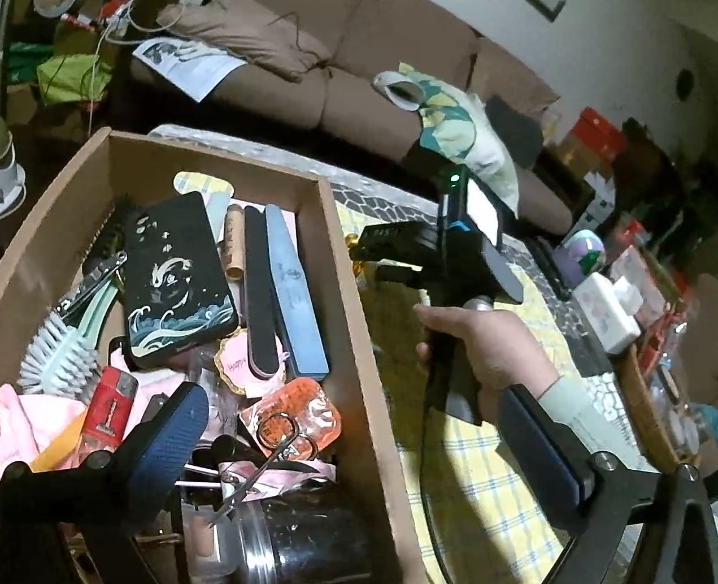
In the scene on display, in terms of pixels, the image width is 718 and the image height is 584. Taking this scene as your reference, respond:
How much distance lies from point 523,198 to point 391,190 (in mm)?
919

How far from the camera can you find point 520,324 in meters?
0.23

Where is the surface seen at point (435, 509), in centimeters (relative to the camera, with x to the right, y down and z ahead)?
(6.5, 18.2, 24.6)

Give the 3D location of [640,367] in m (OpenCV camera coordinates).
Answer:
(0.592, 0.160, 0.545)

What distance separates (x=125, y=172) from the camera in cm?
26.1

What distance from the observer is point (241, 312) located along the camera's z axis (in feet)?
0.77

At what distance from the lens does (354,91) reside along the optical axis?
102.1cm

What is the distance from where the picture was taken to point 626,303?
1.922 ft

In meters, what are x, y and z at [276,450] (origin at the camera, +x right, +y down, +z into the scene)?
(-0.042, 0.082, 0.165)

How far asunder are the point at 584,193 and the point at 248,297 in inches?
70.18

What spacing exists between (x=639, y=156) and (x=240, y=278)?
277.0 cm

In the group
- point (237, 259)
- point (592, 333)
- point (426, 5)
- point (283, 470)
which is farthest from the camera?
point (426, 5)

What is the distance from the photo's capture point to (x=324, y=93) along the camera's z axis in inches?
36.31

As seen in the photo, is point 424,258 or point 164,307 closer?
point 164,307

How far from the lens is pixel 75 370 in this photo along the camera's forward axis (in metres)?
0.15

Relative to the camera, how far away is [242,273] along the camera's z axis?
25.2 centimetres

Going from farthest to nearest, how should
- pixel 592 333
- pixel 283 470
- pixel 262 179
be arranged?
pixel 592 333 > pixel 262 179 > pixel 283 470

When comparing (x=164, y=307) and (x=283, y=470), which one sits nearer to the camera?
(x=283, y=470)

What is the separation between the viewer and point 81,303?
0.633 feet

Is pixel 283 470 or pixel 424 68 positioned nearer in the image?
pixel 283 470

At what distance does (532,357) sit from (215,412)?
0.19m

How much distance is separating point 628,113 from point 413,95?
2064 mm

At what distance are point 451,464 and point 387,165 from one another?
93.6 cm
